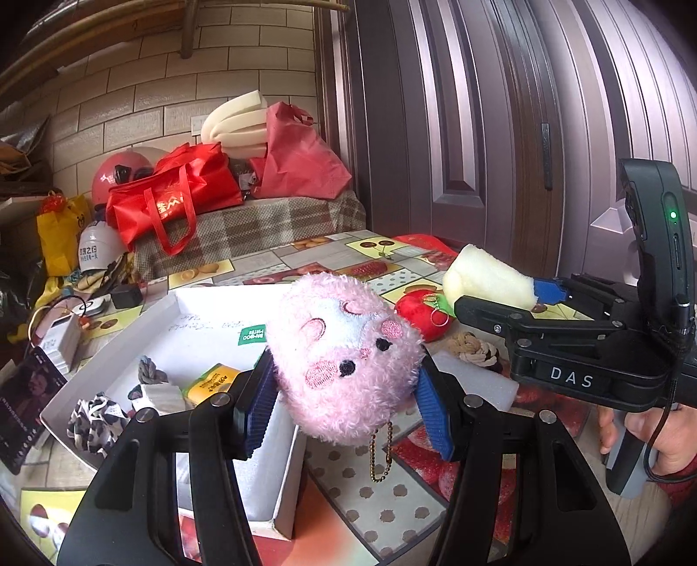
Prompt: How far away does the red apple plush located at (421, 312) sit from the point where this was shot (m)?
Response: 0.271 m

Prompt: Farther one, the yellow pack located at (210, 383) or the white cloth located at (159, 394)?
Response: The yellow pack

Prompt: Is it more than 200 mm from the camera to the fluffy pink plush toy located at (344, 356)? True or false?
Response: False

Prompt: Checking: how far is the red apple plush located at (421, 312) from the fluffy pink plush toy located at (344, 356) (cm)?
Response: 20.0 cm

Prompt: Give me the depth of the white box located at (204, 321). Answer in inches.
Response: 13.7 in

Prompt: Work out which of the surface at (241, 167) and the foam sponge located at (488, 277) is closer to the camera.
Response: The foam sponge located at (488, 277)

